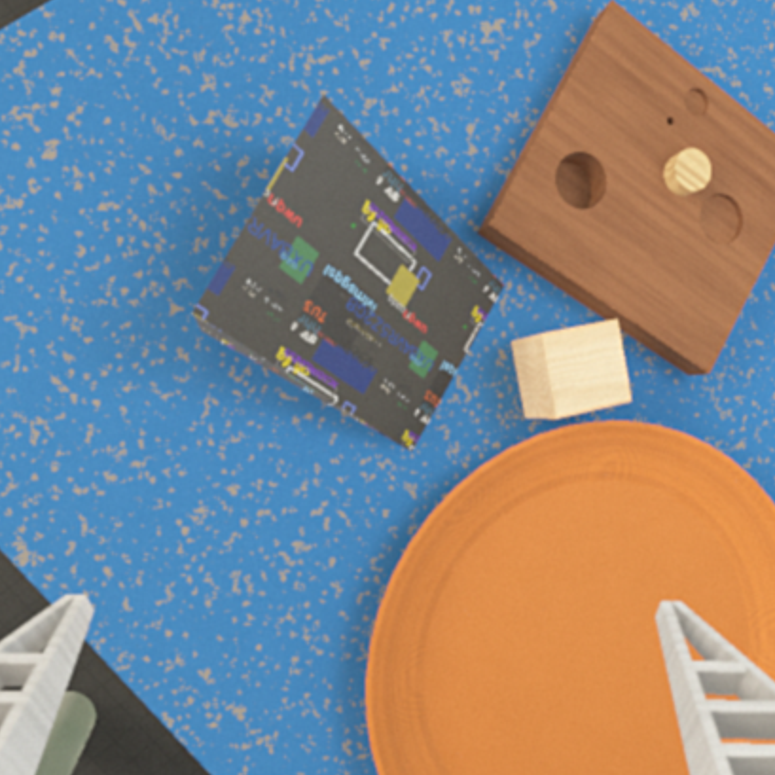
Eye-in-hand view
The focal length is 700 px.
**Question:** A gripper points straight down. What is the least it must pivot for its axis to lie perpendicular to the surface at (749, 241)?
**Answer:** 1 deg

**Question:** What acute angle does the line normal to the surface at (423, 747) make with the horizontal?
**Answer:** 67 deg

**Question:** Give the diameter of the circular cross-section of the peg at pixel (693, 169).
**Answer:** 21 mm

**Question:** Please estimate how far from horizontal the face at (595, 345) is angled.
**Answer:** 0 deg

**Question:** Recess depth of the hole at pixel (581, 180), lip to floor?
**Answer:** 16 mm

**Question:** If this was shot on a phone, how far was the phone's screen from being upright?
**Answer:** 78 deg

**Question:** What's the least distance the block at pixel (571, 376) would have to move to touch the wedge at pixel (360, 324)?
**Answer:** 17 mm

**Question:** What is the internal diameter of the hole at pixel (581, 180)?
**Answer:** 28 mm

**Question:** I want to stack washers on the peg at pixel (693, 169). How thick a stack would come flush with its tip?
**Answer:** 9 mm

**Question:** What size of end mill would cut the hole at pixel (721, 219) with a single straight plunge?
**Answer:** 27 mm

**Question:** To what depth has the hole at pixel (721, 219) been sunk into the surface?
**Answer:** 4 mm

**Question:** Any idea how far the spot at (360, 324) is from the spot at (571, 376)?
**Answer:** 101 mm

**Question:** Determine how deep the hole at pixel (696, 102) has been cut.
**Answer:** 3 mm

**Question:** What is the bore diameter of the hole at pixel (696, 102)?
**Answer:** 14 mm

